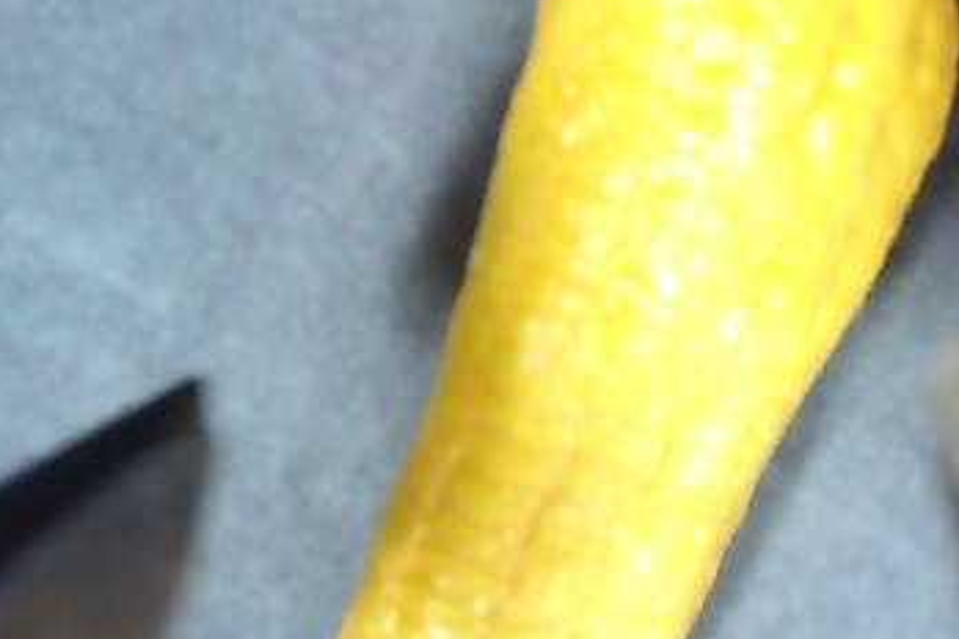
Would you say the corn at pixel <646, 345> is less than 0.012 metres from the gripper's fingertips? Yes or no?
No
